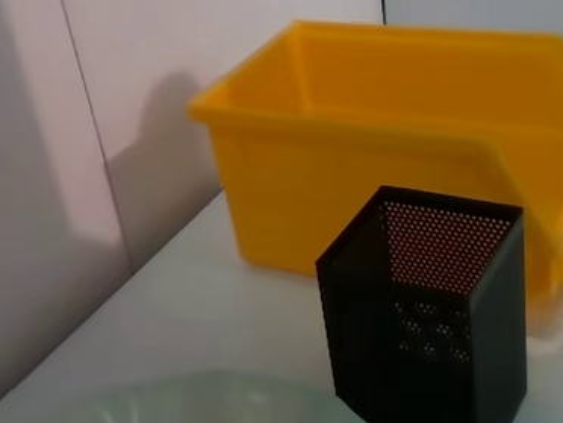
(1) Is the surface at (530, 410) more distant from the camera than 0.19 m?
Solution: Yes.
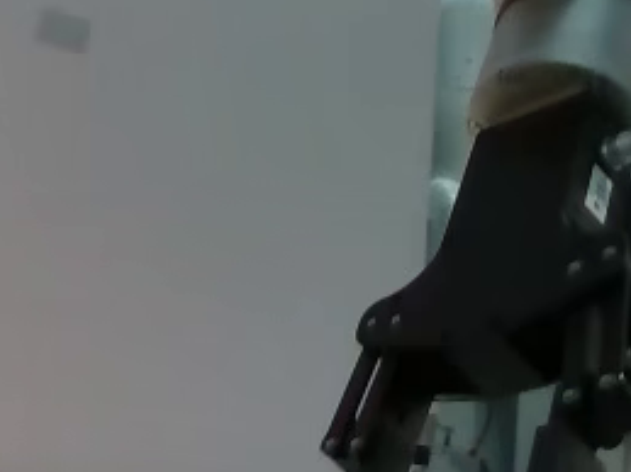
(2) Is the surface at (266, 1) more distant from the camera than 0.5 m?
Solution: Yes.
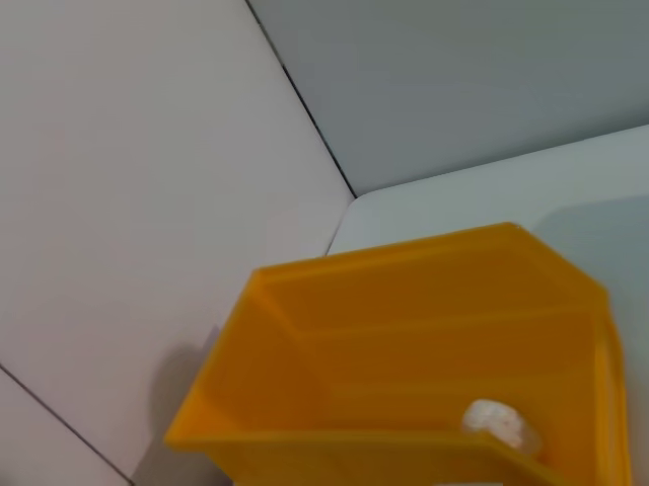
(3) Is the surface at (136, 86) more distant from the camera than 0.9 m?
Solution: No.
